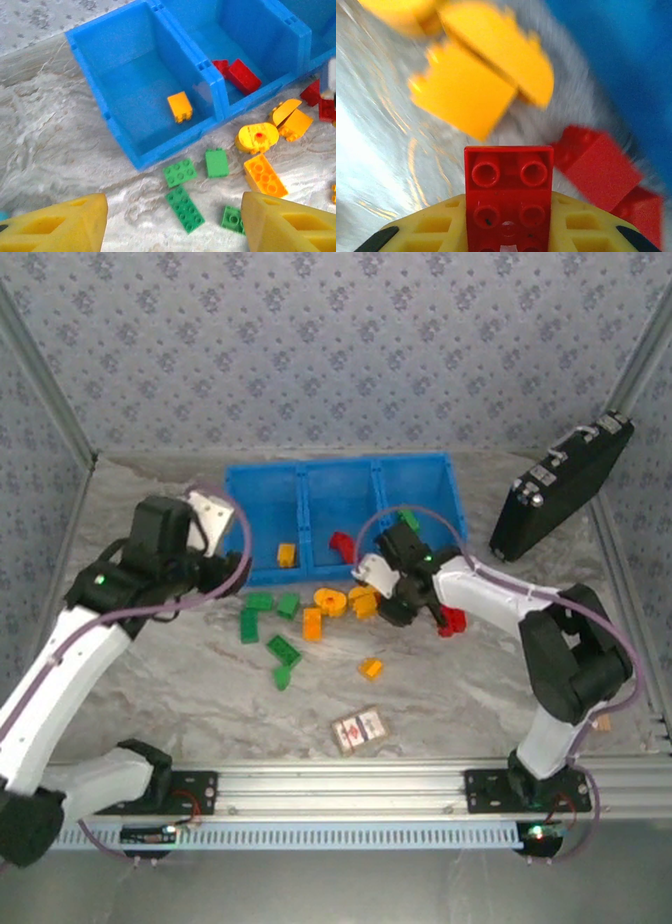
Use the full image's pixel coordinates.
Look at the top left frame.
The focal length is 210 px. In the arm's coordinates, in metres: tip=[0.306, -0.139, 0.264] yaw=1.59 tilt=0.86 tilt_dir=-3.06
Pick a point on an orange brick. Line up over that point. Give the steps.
Orange brick: pixel (265, 176)
Going straight down, the gripper lands at: (183, 211)
Offset right in the image: about 0.117 m
Offset up in the image: about 0.047 m
Image right, in the arm's axes = (cos(yaw), sin(yaw)) = (cos(1.59), sin(1.59)) = (-0.019, 1.000)
Image up, in the arm's axes = (-sin(yaw), cos(yaw)) = (-1.000, -0.019)
Move = offset right * image right + offset up * image up = 0.117 * (-0.019, 1.000) + 0.047 * (-1.000, -0.019) = (-0.049, 0.116) m
New position = tip + move = (0.306, -0.139) + (-0.049, 0.116) = (0.257, -0.023) m
Distance to move = sqrt((-0.049)^2 + 0.116^2) = 0.126 m
Lined up to begin with (within 0.02 m)? 0.126 >= 0.02, so no
